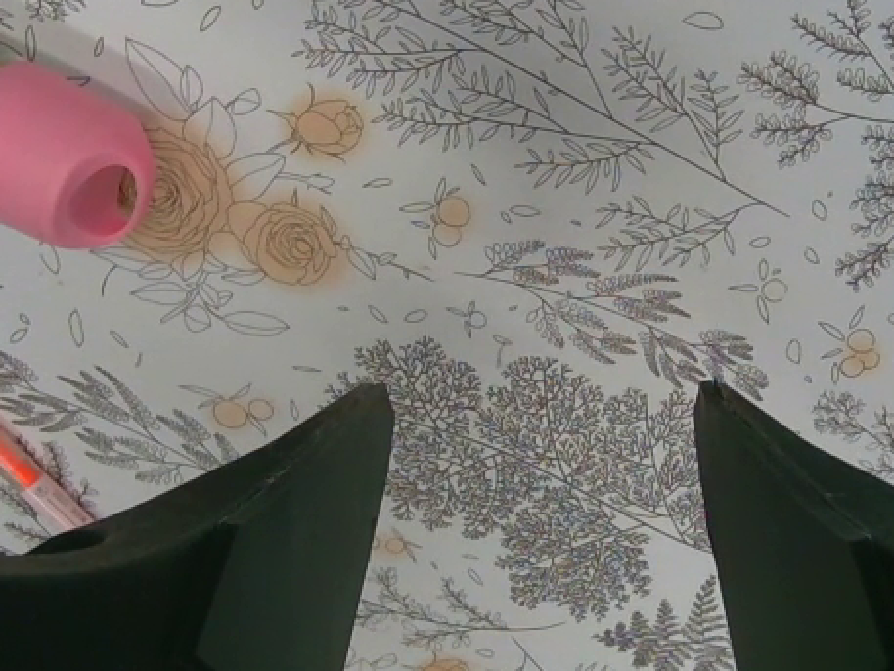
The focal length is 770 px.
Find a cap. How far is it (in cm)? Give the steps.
Pixel: (45, 155)
Edge pixels: (21, 229), (83, 88)
Span in pixels = √((83 - 21)² + (229 - 88)²) = 154 px
Physical span ≈ 4.0 cm
Depth = focal length · physical span / span in pixels = 770 · 4.0 / 154 = 20.0 cm
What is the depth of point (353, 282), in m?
0.246
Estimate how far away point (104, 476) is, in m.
0.271
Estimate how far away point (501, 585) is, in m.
0.294
